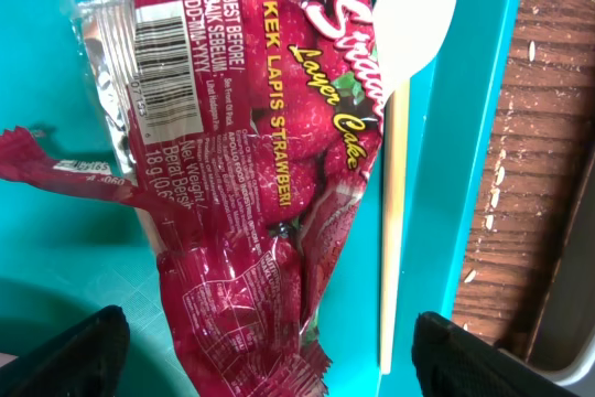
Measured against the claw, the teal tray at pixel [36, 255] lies left.
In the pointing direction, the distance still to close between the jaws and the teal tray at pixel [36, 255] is 0.026 metres.
